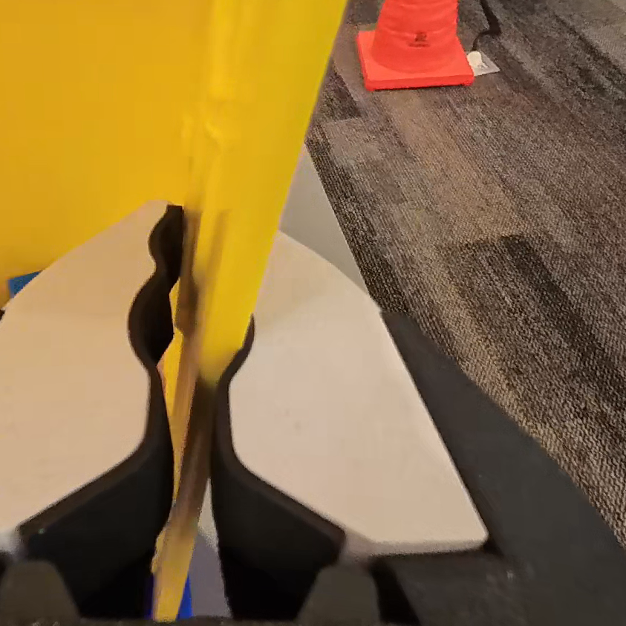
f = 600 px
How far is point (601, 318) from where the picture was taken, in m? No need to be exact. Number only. 1.28
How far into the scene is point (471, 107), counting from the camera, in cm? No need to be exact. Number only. 169
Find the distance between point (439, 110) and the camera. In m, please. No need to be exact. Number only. 1.68
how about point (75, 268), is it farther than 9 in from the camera No.
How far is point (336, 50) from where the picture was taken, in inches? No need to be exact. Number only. 73
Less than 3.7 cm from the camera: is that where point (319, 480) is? No.
